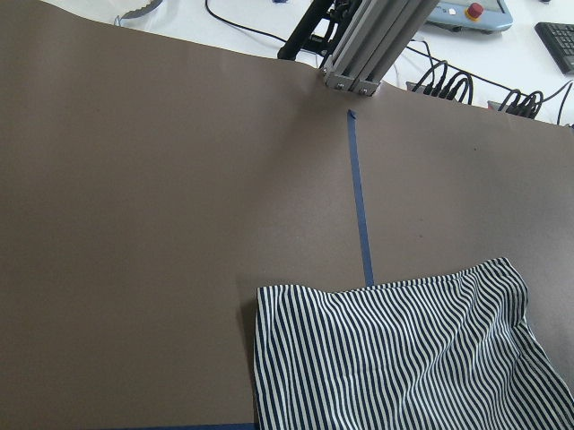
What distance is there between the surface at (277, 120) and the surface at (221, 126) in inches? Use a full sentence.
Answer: The Euclidean distance from the surface at (277, 120) to the surface at (221, 126) measures 2.6 inches.
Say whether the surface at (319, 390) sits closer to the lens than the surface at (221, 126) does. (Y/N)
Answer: Y
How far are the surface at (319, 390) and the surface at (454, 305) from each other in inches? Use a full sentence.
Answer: The vector from the surface at (319, 390) to the surface at (454, 305) has a length of 7.0 inches.
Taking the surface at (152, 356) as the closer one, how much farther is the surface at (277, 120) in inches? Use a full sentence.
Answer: From the viewpoint, the surface at (277, 120) is farther than the surface at (152, 356) by approximately 5.5 inches.
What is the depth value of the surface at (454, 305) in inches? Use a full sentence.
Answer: The camera's distance to the surface at (454, 305) comes out to 17.3 inches.
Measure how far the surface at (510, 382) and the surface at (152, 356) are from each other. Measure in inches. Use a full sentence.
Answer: Taking depth into account, the surface at (510, 382) and the surface at (152, 356) are 14.0 inches apart.
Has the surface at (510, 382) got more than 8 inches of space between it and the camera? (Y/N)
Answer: Y
